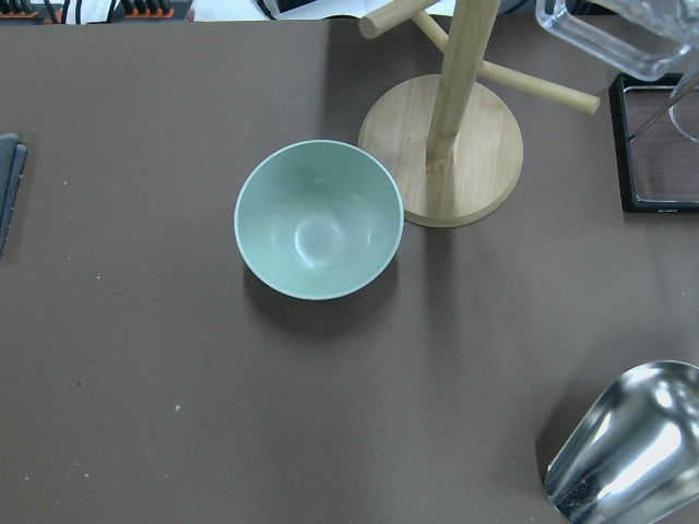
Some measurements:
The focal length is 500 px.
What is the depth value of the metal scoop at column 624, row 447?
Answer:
15.2 in
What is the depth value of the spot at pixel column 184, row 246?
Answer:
18.0 in
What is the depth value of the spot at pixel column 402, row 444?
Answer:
16.0 in
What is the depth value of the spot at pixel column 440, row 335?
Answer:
16.8 in
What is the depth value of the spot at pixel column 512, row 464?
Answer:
15.7 in
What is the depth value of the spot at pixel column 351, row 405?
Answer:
16.4 in
